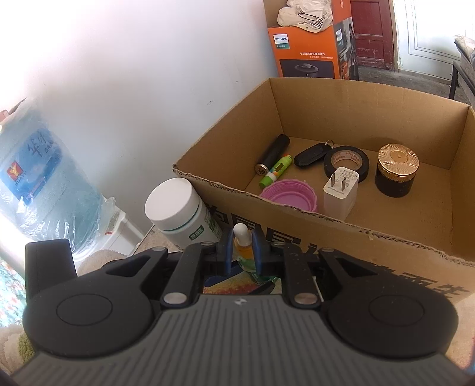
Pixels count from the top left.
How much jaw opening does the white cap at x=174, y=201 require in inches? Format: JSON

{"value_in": 1.9}

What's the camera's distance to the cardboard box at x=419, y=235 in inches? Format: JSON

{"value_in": 7.5}

